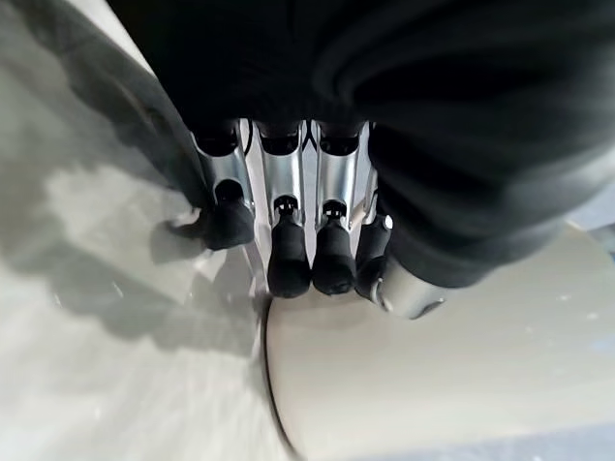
<question>what depth is point (x=428, y=258) at
In centimeters, please. No need to be exact. Just the number.</question>
<answer>7</answer>
<question>Along the viewing direction, how far away is point (x=549, y=340)? In centimeters, please. No need to be exact. Just the number.</question>
<answer>14</answer>
<question>Give the depth of point (x=496, y=164) relative to the camera. In centimeters, please. No need to be exact. Just the number.</question>
<answer>5</answer>
<question>How far back from the lens is point (x=68, y=170)? In centimeters, please. No need to be exact. Just the number.</question>
<answer>8</answer>
<question>How much distance separates the camera from point (x=12, y=291)? In centimeters, please. No need to be exact. Just the number.</question>
<answer>6</answer>
<question>Let me check the distance from point (x=68, y=170) to point (x=549, y=340). In centimeters, please. No need to be exact. Just the number.</question>
<answer>20</answer>
<question>What is the depth value of point (x=119, y=179)? In centimeters, please. No need to be exact. Just the number.</question>
<answer>10</answer>
<question>How far does the camera sit from point (x=131, y=342)? In centimeters, please. No need to be exact. Just the number.</question>
<answer>9</answer>
